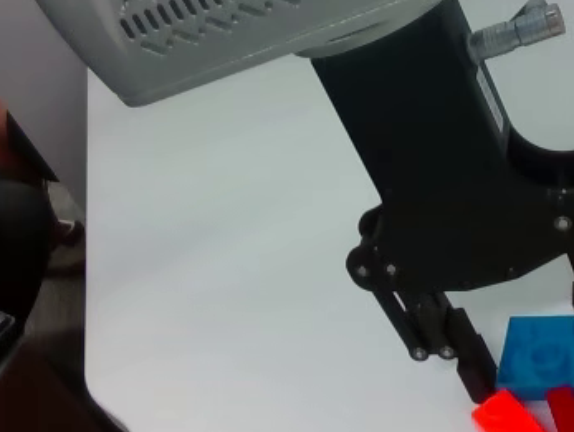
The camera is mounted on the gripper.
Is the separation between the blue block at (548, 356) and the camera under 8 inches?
no

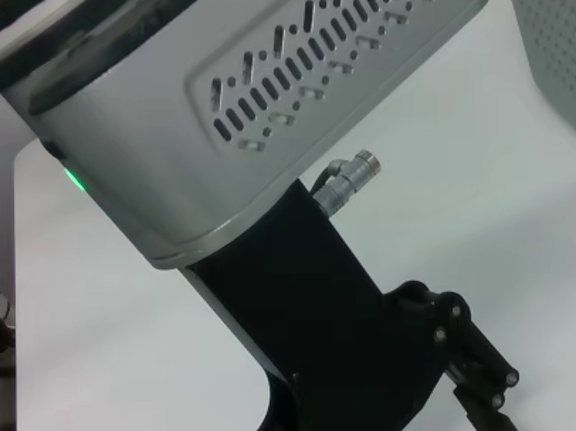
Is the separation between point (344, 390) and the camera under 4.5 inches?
no

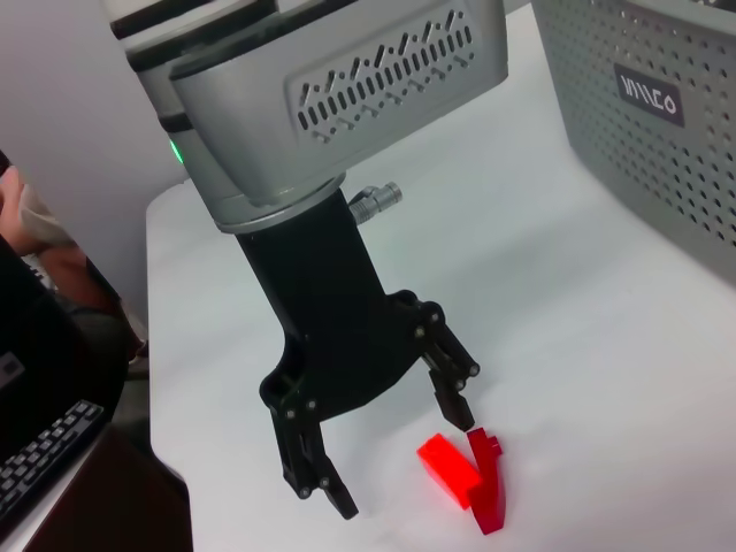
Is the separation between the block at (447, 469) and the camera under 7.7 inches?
no

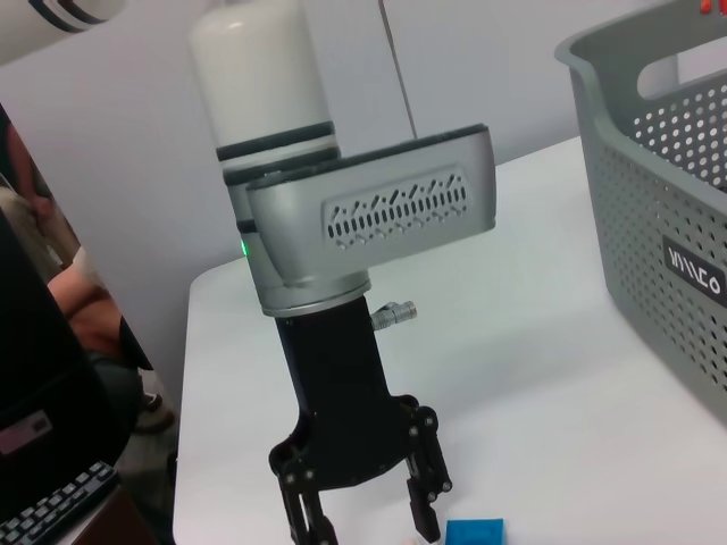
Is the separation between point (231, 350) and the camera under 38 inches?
yes

